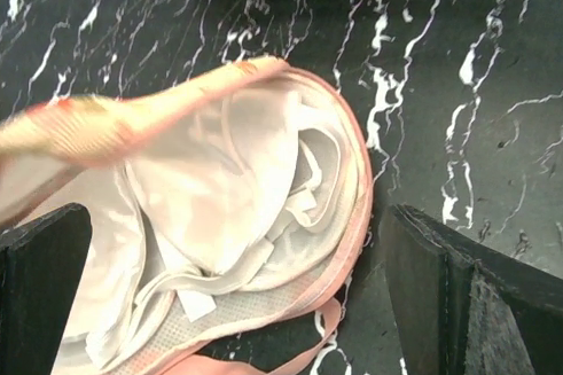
[request] Hey, can you tell me whether the pink strap seen at (197, 369) is to the left of the gripper? Reply YES or NO.
[reply] YES.
[request] left or right: gripper position relative to the peach-orange padded laundry bag seen at (214, 169) in the image?
[reply] Right.
